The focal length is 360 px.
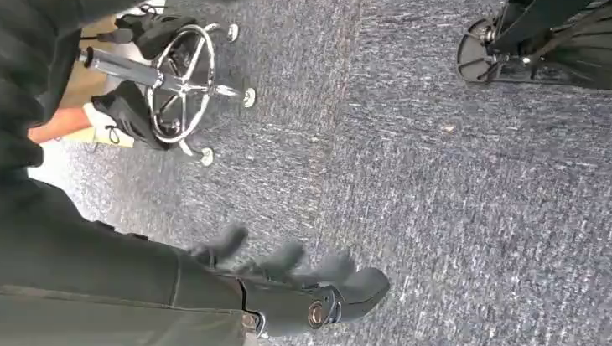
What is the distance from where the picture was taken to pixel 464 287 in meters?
0.561

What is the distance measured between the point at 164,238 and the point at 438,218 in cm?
83.6

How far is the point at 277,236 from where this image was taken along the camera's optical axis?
80.9 centimetres

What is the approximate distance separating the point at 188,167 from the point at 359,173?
0.571 m

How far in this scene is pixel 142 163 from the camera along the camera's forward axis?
1.228 metres

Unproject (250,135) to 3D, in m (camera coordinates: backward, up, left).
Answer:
(-0.897, 0.093, 0.139)

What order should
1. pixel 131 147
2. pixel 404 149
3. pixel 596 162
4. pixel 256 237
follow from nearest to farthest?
pixel 596 162, pixel 404 149, pixel 256 237, pixel 131 147

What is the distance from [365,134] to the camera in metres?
0.694

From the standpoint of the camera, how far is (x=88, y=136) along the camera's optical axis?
117.9cm

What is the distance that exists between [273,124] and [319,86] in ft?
0.479

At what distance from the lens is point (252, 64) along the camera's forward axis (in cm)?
91.6

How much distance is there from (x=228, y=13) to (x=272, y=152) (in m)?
0.441

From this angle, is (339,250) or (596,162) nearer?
(596,162)

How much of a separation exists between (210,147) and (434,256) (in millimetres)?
655

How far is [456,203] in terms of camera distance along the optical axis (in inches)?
22.84

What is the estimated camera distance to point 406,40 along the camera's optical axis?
0.662m

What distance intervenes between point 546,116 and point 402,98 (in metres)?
0.219

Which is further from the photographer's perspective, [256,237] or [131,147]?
[131,147]

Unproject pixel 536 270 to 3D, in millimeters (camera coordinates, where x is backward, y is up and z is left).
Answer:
(-508, -134, -315)

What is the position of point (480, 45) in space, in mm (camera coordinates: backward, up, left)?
(-572, 197, -269)

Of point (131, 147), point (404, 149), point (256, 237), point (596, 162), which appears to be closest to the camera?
point (596, 162)

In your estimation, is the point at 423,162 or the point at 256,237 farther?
the point at 256,237

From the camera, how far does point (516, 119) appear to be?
54.1 centimetres
